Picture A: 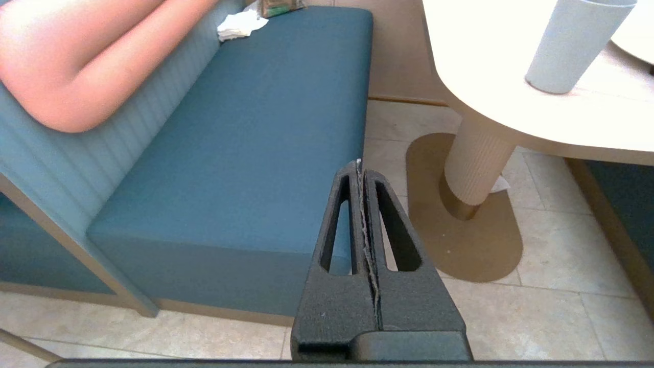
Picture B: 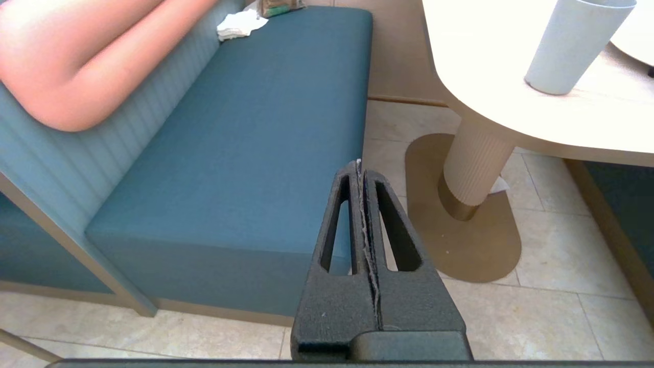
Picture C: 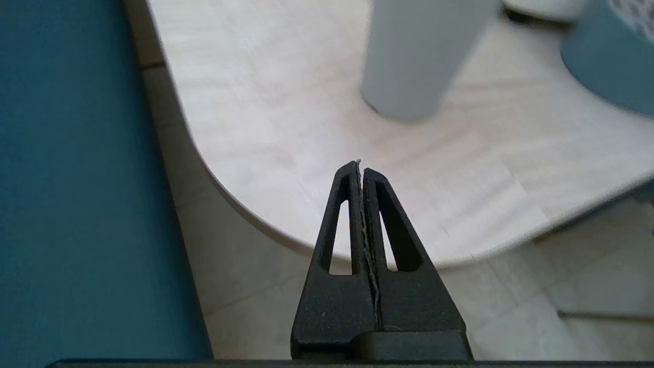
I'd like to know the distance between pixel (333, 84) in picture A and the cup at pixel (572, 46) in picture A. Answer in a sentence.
My estimate is 64.5 centimeters.
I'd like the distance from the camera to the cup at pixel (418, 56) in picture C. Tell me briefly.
Close to 19.2 centimeters.
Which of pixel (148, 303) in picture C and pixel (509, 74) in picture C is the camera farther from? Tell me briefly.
Pixel (148, 303) in picture C.
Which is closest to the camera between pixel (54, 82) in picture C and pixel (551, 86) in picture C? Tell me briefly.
Pixel (551, 86) in picture C.
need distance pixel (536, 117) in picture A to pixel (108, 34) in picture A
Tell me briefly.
Roughly 66.3 centimeters.
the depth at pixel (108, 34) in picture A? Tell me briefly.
Roughly 55.3 centimeters.
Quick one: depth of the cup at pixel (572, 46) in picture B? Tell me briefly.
Roughly 38.6 centimeters.
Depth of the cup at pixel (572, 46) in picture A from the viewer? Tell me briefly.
Around 38.6 centimeters.
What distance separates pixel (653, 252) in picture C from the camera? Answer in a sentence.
It's about 107.3 centimeters away.
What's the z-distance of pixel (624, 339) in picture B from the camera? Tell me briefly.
97.1 centimeters, roughly.
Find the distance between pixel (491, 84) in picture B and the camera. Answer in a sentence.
Its depth is about 45.2 centimeters.
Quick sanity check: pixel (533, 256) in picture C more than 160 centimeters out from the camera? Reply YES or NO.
NO.
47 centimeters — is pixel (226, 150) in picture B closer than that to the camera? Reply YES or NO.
NO.
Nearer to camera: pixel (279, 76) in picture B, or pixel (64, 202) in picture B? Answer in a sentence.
Pixel (64, 202) in picture B is in front.
